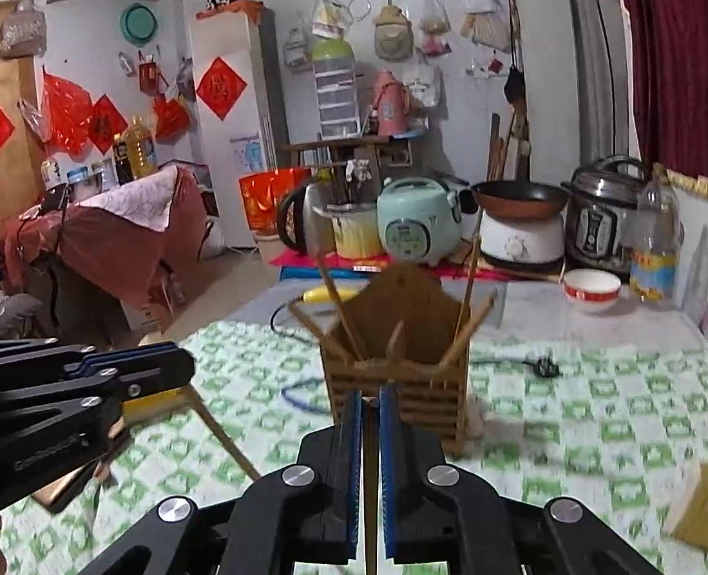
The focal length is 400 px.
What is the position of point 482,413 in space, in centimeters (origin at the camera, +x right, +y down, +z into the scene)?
(15.5, 15.2, 44.6)

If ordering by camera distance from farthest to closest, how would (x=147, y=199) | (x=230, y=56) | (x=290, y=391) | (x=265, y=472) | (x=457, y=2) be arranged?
1. (x=230, y=56)
2. (x=457, y=2)
3. (x=147, y=199)
4. (x=290, y=391)
5. (x=265, y=472)

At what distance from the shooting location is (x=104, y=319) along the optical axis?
1.833m

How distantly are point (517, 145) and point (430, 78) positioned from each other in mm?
660

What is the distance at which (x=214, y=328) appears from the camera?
784mm

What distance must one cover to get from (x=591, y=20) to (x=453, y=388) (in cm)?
236.5

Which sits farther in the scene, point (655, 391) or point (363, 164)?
point (363, 164)

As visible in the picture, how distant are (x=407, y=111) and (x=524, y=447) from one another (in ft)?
6.752

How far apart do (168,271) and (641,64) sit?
224.8 centimetres

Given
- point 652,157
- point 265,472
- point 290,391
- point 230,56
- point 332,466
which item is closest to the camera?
point 332,466

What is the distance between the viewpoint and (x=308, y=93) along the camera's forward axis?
96.50 inches

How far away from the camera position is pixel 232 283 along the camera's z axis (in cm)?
232.3

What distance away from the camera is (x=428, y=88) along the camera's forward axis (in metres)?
2.129

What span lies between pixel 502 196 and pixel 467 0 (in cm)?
173.4

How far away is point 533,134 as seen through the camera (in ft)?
6.465

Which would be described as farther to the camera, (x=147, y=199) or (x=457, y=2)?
(x=457, y=2)

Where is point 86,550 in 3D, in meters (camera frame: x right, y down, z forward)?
(-0.270, 0.257, 0.260)

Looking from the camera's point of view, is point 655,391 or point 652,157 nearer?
point 655,391

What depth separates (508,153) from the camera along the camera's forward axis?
216.2cm

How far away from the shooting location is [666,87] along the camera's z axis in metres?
0.659

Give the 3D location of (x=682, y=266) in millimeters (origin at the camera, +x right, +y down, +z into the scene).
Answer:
(792, -58, 715)

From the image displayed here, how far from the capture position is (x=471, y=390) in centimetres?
49.2

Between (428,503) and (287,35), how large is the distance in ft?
9.461
